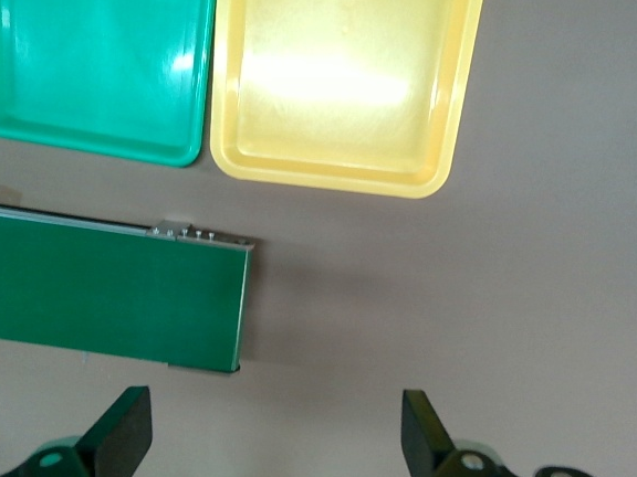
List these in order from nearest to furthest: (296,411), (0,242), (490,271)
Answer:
1. (0,242)
2. (490,271)
3. (296,411)

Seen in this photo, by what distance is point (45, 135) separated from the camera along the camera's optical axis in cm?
47.0

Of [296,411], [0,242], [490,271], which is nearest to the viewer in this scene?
[0,242]

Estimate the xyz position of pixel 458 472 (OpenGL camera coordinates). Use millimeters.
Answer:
(33, -56, -101)

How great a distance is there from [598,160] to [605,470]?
445 mm

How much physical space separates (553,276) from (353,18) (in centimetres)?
38.8

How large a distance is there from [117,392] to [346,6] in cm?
56.6

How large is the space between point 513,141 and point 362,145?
173mm

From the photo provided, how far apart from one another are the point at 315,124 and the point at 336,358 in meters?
0.300

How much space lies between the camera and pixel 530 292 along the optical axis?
21.23 inches

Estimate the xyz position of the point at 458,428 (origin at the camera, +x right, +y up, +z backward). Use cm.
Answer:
(19.4, -26.6, -59.3)

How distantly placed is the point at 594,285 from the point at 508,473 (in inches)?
20.61

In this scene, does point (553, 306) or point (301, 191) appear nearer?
point (301, 191)

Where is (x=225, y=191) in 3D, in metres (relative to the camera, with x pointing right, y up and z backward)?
(-0.111, 0.056, -0.508)

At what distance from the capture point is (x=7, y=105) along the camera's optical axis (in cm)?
47.9

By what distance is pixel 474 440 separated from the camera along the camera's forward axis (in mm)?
597

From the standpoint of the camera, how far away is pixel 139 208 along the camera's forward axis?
20.18 inches

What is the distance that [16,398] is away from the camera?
1.904ft

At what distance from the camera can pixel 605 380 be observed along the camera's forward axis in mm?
572

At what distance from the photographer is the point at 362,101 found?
480 mm

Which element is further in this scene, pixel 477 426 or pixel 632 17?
pixel 477 426

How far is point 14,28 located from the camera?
1.509ft

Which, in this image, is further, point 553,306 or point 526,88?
point 553,306
